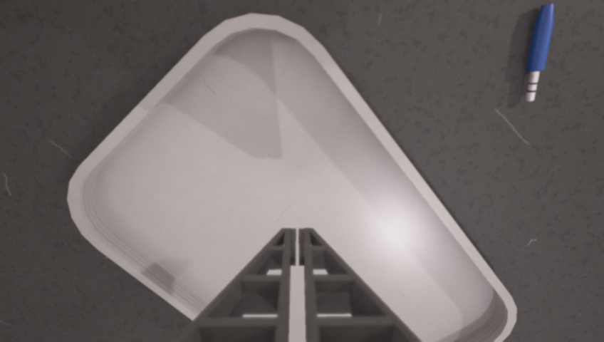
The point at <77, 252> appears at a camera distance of 18.1 centimeters.
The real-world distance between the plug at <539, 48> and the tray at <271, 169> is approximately 13.4 centimeters.
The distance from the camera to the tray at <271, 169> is 15.6 centimeters.
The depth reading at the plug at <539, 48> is 13.0 centimeters.
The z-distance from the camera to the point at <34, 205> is 16.9 centimeters.
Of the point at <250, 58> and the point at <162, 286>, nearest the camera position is the point at <250, 58>.
